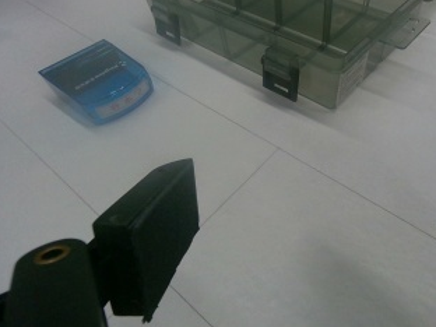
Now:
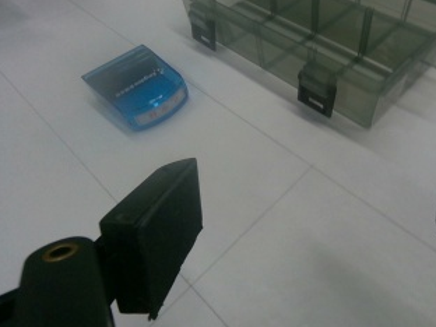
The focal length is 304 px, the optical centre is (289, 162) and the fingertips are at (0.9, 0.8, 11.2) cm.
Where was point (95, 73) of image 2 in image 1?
[53, 68]
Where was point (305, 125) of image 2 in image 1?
[271, 110]
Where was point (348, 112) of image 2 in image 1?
[313, 95]
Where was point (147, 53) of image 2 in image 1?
[108, 47]
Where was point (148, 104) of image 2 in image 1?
[109, 95]
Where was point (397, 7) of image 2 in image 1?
[358, 0]
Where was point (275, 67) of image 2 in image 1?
[241, 58]
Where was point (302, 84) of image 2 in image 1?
[266, 69]
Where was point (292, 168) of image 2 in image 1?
[259, 151]
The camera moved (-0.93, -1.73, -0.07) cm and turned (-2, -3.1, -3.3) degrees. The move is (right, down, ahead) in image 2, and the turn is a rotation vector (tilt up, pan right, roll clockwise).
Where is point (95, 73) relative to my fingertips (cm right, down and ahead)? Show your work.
Match in image 1: (53, 68)
Lens distortion: small
With the camera's turn undone = (53, 68) rotated by (2, 3.1, 3.3) degrees = (82, 47)
Parallax in y = 47 - 73 = -26 px
Pixels from centre = 47 - 162 = -115 px
Depth = (focal length · move down - pixels from centre · move ahead) / parallax = (304 · (-1.73) - (-115) · (-0.07)) / (-26) = (-525.92 - 8.05) / (-26) = -533.97 / (-26) = 20.5 cm
Right of the camera ≈ -13.2 cm
Down from the camera ≈ -6.1 cm
Offset = (right, down, depth) - fingertips = (-13.2, -6.1, 20.5) - (0.9, 0.8, 11.2) = (-14.1, -6.9, 9.3) cm
Would closing now pinch that exact spot? no
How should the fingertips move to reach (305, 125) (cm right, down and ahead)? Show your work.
Match in image 1: (271, 110)
Lens distortion: small
With the camera's turn undone = (271, 110) rotated by (2, 3.1, 3.3) degrees = (291, 99)
Parallax in y = 99 - 125 = -26 px
Pixels from centre = 99 - 162 = -63 px
Depth = (focal length · move down - pixels from centre · move ahead) / parallax = (304 · (-1.73) - (-63) · (-0.07)) / (-26) = (-525.92 - 4.41) / (-26) = -530.33 / (-26) = 20.4 cm
Right of the camera = (x - centre x) · depth / focal length = (305 - 289) · 20.4 / 304 = 1.1 cm
Down from the camera = (y - centre y) · depth / focal length = (125 - 162) · 20.4 / 304 = -2.5 cm
Offset = (right, down, depth) - fingertips = (1.1, -2.5, 20.4) - (0.9, 0.8, 11.2) = (0.2, -3.3, 9.2) cm
Would closing now pinch that exact spot? no
